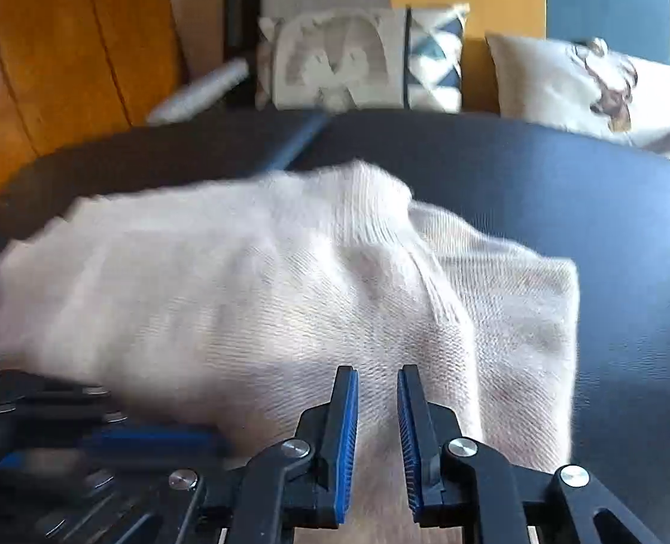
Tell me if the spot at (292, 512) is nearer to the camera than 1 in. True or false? false
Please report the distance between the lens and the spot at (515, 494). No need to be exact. 2 in
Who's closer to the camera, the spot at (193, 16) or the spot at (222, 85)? the spot at (222, 85)
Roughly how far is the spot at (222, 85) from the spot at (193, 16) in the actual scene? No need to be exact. 28 in
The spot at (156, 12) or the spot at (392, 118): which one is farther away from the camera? the spot at (156, 12)
